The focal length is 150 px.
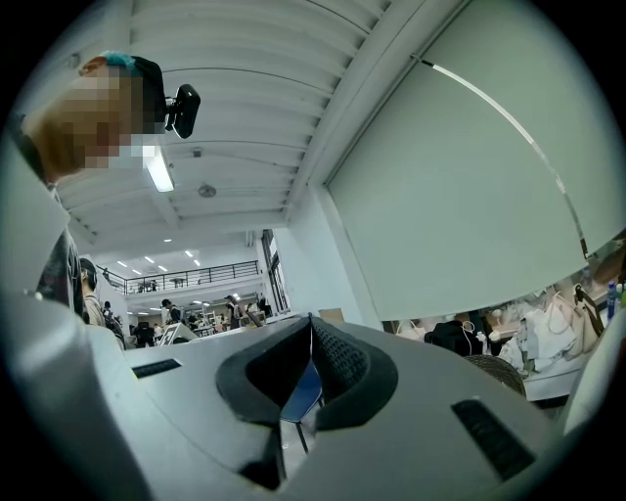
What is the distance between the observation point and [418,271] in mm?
997

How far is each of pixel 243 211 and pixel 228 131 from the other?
1.414 meters

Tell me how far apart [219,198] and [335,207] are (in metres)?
1.696

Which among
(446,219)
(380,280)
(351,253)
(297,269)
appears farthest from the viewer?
(297,269)

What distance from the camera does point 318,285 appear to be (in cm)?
203.0

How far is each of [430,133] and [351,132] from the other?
0.816 m

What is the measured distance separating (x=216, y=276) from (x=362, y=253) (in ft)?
19.617

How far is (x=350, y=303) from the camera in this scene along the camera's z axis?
146.1 cm

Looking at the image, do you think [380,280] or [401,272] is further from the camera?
[380,280]

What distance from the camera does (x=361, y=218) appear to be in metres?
1.466

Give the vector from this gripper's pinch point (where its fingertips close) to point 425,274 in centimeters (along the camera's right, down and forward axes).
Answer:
(85.6, 14.8, 83.6)

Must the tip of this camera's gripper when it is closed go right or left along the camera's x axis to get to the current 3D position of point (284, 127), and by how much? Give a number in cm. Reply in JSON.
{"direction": "left", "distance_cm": 30.4}

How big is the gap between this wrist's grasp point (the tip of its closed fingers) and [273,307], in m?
5.929

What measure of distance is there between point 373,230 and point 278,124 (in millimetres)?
1473

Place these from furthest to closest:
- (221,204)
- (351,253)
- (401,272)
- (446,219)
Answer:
1. (221,204)
2. (351,253)
3. (401,272)
4. (446,219)

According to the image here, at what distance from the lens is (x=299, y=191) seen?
2089 millimetres

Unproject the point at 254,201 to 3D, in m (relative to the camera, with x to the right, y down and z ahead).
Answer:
(-0.948, -0.762, 2.255)

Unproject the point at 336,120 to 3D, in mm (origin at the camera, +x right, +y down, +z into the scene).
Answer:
(236, -1251, 1180)

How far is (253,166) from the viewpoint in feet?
5.466

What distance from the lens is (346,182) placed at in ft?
5.172

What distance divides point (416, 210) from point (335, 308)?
1.387 metres

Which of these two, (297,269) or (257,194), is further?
(297,269)

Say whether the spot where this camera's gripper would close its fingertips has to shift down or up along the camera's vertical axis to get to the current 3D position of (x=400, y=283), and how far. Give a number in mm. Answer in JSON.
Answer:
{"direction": "down", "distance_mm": 254}

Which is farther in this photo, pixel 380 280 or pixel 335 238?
pixel 335 238

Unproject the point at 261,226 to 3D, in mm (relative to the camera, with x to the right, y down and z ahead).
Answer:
(-907, -376, 2514)

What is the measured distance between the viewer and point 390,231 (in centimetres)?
118.5

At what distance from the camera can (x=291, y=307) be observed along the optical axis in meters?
3.253
